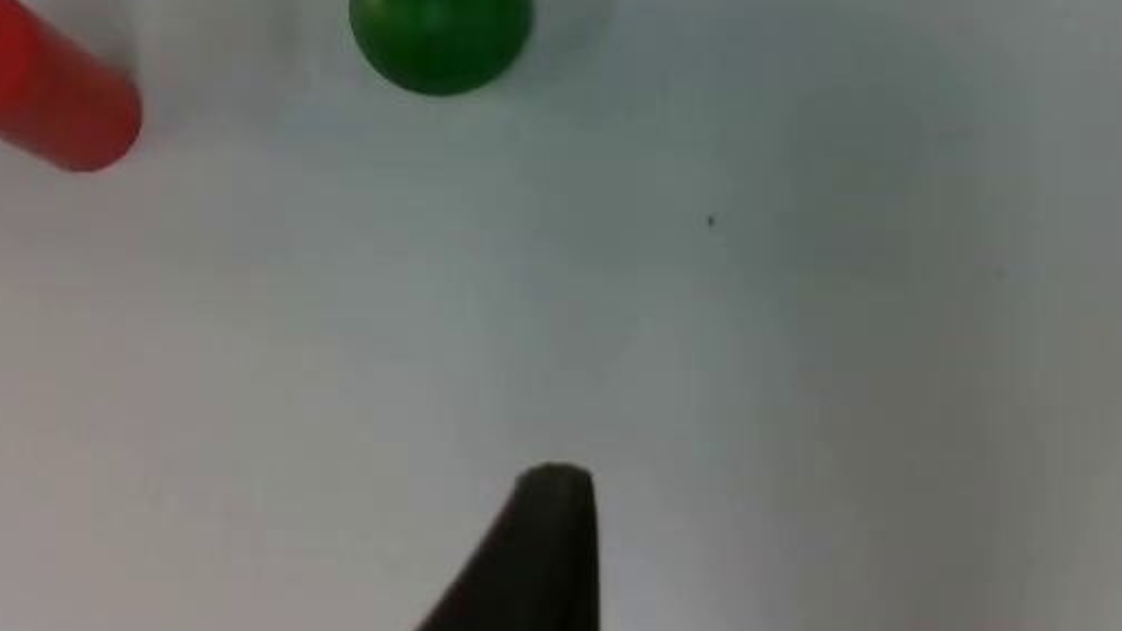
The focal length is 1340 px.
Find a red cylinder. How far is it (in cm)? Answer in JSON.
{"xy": [25, 82], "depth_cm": 29.2}
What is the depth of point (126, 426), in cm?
33.5
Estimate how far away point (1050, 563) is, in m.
0.321
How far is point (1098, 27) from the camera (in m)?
0.345
